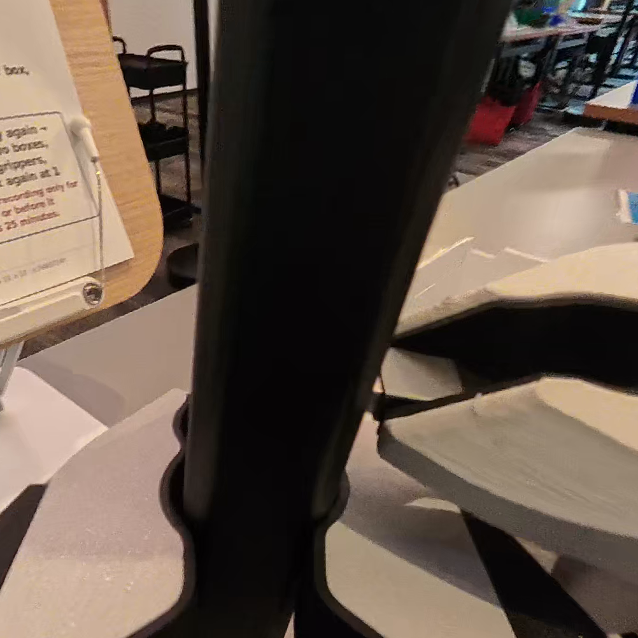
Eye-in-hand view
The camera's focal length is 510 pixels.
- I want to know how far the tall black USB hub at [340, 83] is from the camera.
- The tall black USB hub at [340, 83] lies at roughly 4.7 cm from the camera.
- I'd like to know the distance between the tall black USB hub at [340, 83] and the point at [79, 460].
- In the real scene, the tall black USB hub at [340, 83] and the point at [79, 460] are separated by 7.9 cm, point to point.
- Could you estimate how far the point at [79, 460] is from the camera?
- Relative to the camera, the point at [79, 460] sits at a depth of 9.1 cm.
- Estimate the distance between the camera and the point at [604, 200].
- The depth of the point at [604, 200] is 115.7 cm.
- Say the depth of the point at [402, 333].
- The distance between the lens and the point at [402, 333] is 9.0 cm.
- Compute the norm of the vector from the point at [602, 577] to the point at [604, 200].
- The distance of the point at [602, 577] from the point at [604, 200] is about 121.4 cm.
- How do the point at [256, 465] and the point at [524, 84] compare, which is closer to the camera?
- Of the point at [256, 465] and the point at [524, 84], the camera is closer to the point at [256, 465].
